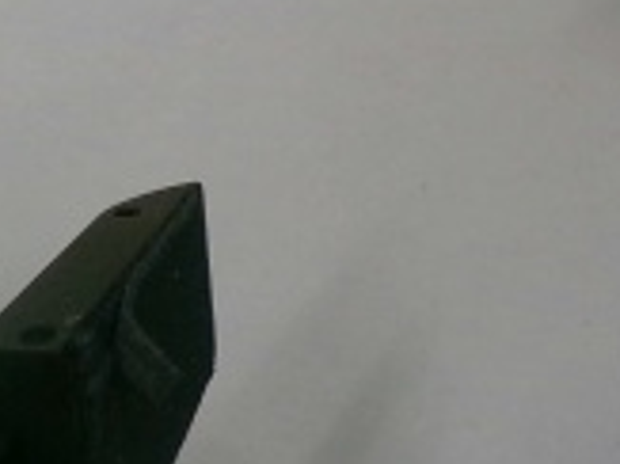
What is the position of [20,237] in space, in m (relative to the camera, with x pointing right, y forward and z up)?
(-0.061, 0.186, -0.001)

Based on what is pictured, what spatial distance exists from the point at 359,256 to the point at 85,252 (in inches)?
4.48

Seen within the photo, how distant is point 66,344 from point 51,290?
0.035 feet

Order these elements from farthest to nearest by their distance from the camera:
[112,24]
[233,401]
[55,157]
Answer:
[112,24]
[55,157]
[233,401]

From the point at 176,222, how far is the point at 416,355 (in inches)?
3.93

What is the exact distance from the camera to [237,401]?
6.72 inches

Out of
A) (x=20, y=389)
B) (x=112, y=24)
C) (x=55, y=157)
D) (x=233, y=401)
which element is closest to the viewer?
(x=20, y=389)

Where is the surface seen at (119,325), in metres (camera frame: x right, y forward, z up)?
(-0.017, 0.078, -0.009)

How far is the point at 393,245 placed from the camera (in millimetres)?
198

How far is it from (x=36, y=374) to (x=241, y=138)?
0.473ft

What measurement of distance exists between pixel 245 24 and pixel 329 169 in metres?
0.05

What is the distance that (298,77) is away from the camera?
0.22 metres

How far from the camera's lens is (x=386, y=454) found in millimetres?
168

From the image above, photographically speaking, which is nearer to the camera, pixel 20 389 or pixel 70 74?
pixel 20 389

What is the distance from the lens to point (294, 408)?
0.17 m

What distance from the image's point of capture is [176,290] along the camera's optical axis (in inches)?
3.67

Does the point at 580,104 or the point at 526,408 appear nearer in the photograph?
the point at 526,408

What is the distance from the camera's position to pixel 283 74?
22.4cm

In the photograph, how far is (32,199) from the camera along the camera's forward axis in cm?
19.2

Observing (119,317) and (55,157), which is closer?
(119,317)

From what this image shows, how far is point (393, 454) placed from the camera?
168mm

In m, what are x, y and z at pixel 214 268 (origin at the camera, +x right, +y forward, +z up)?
(-0.020, 0.188, -0.008)
